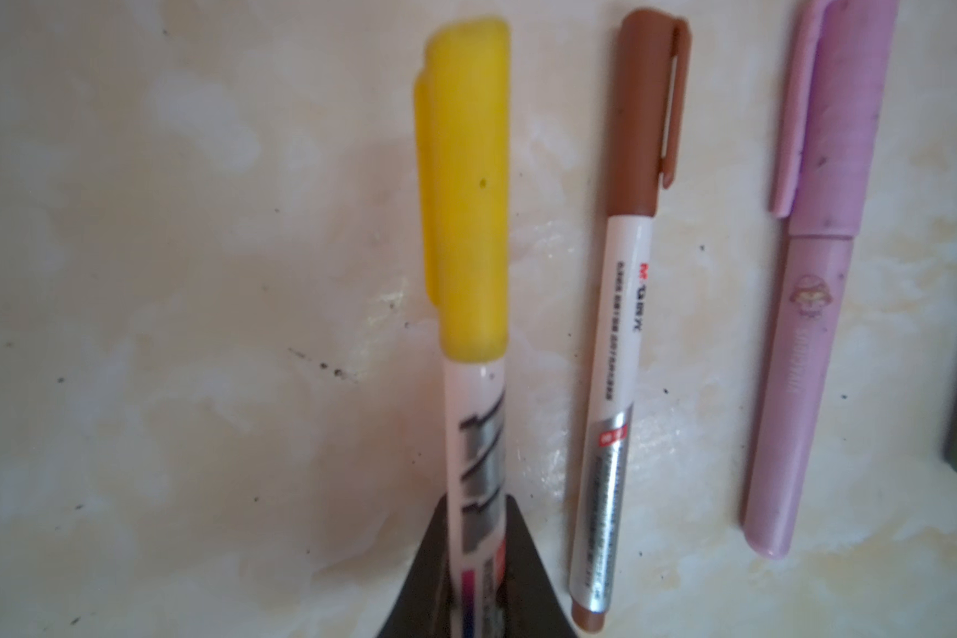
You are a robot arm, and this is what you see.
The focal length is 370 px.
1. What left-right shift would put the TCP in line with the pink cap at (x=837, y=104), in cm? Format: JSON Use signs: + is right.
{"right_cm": 8.5}
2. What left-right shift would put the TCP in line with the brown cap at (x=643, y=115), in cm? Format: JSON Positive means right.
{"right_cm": 3.8}
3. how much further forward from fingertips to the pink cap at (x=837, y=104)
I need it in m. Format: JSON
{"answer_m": 0.033}
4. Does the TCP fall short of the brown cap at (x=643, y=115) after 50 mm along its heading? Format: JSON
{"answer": false}
